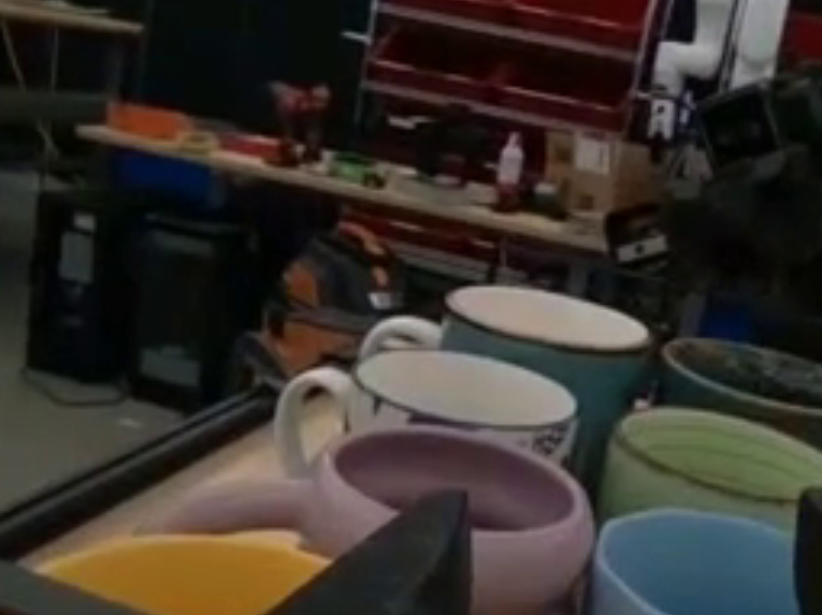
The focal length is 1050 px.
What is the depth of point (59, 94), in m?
3.597
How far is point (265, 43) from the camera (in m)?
3.771
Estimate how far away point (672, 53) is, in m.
2.596
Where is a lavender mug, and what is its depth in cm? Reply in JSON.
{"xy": [391, 465], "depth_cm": 32.6}
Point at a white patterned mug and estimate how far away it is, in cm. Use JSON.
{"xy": [411, 384], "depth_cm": 36.9}
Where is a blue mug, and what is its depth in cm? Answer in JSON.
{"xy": [691, 587], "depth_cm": 32.4}
